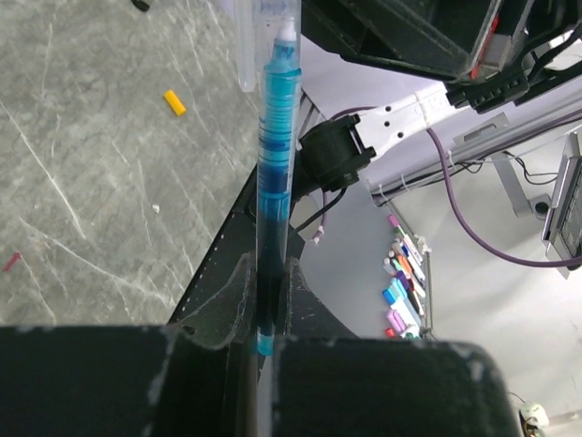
From this vantage point, how far off is pixel (574, 317)? A rough figure will do.
113cm
Give me the range from the camera to pixel (236, 330). A rough figure will do.
8cm
Camera distance of pixel (296, 212)? A rough figure will do.
56cm
Pixel (552, 395) further away than pixel (452, 86)? Return a boolean.
true
Pick the nearer of pixel (409, 177) and pixel (107, 118).
pixel (107, 118)
How far from pixel (409, 177) is pixel (236, 330)? A rough figure will do.
79cm
